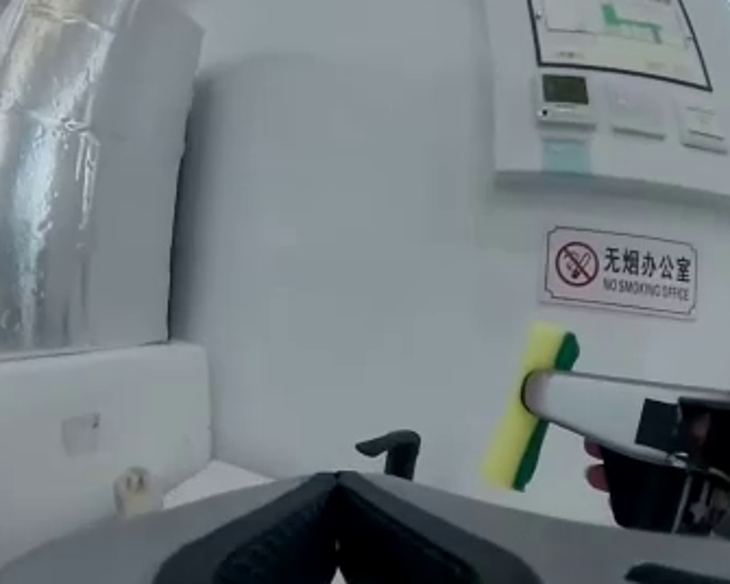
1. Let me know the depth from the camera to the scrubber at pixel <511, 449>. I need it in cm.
roughly 16.2 centimetres
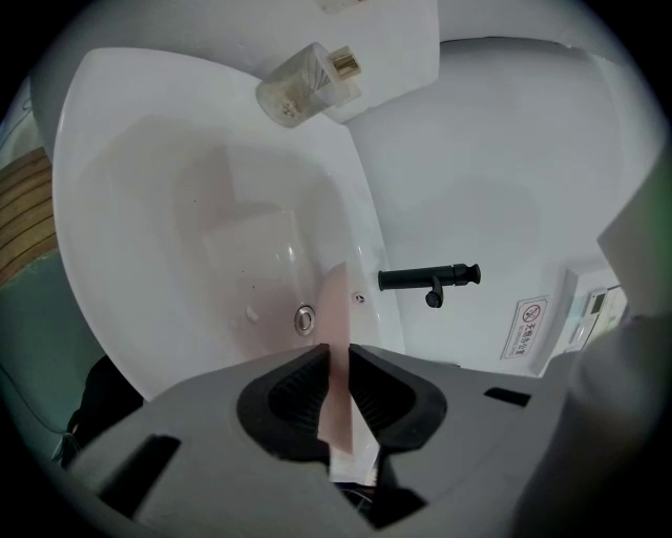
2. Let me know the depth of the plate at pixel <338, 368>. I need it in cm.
roughly 9.9 centimetres
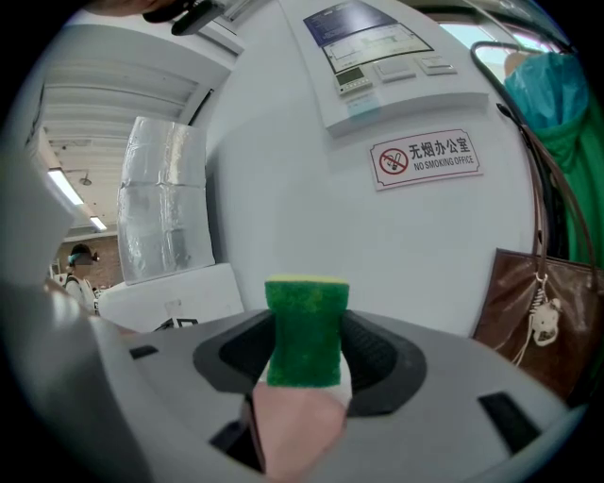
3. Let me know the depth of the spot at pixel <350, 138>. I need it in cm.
roughly 31.4 centimetres
